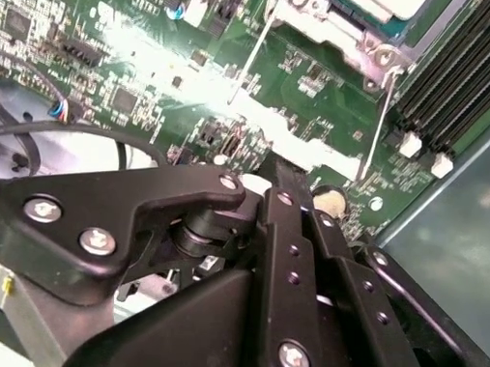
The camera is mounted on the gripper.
Q: Let me know the depth of the chip at column 17, row 24.
a) 8.7 centimeters
b) 4.2 centimeters
c) 18.2 centimeters
d) 2.0 centimeters
A: c) 18.2 centimeters
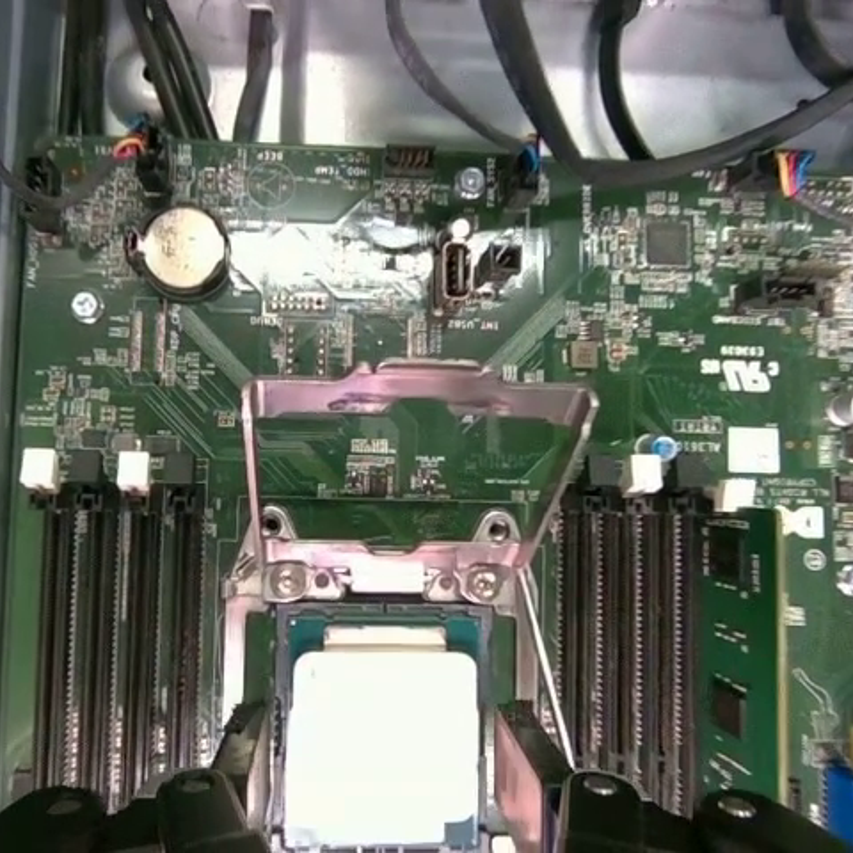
Q: Let me know the depth of the green motherboard.
a) 10.1 centimeters
b) 32.8 centimeters
c) 18.2 centimeters
A: c) 18.2 centimeters
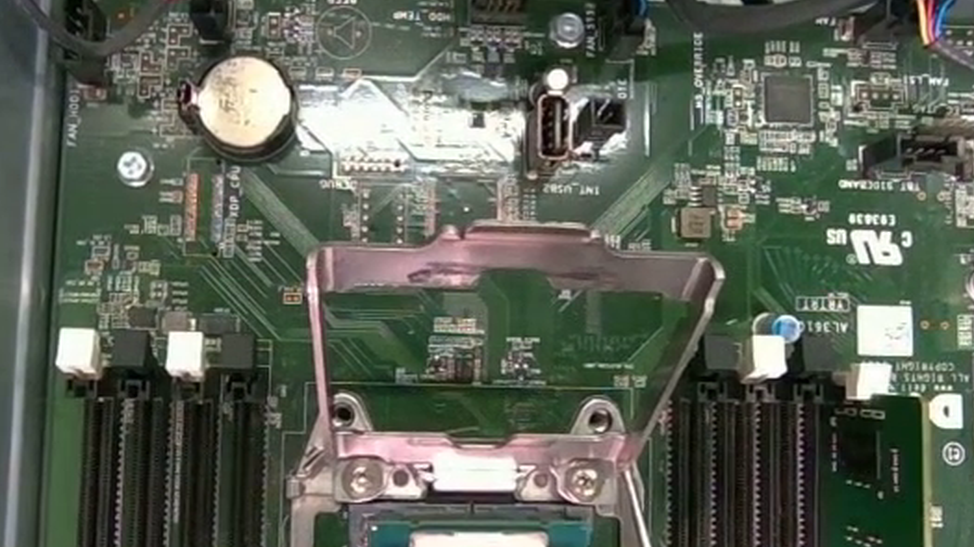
Q: Let me know the depth of the green motherboard.
a) 30.6 centimeters
b) 15.3 centimeters
A: b) 15.3 centimeters
